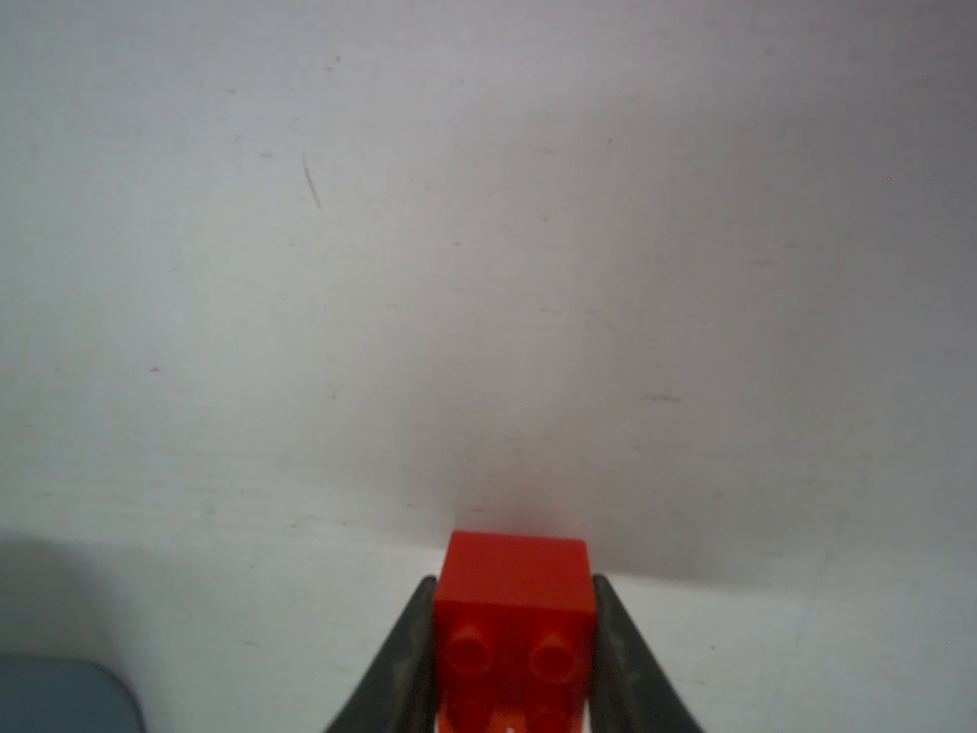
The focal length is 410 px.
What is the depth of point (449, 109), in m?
0.09
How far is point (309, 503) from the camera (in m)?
0.11
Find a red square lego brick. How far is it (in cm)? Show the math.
Position in the image: (513, 597)
Endpoints: (436, 632), (593, 632)
Apparent size = 593 − 436 = 157 px
Actual size ≈ 2.9 cm
Distance from the camera = focal length × actual size / apparent size = 410 × 2.9 / 157 = 7.6 cm
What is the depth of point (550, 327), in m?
0.10
